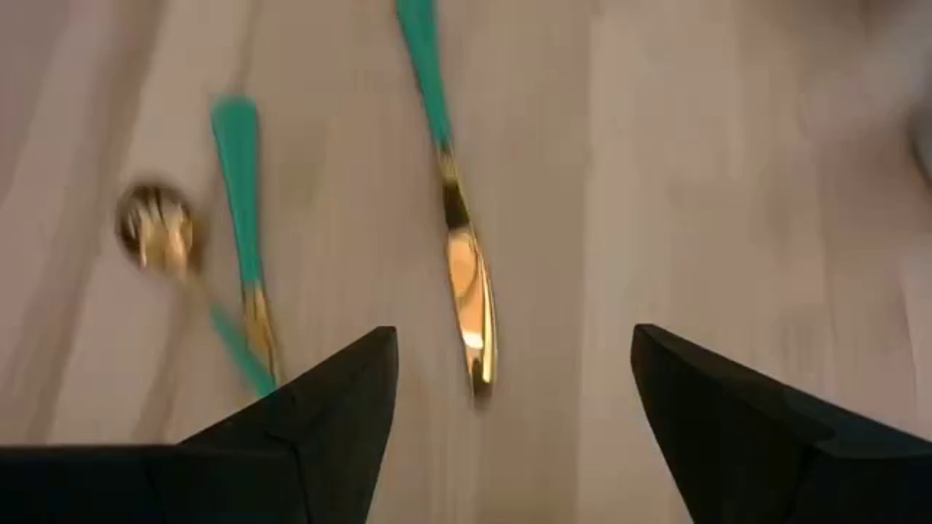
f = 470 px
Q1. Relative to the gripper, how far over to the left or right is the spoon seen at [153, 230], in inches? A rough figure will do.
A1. 6 inches left.

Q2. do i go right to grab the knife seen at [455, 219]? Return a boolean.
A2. False

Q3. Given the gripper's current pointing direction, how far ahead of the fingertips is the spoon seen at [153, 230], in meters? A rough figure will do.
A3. Roughly 0.11 meters ahead of the tips.

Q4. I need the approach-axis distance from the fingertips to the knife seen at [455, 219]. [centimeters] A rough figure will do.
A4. 14 centimeters in the pointing direction.

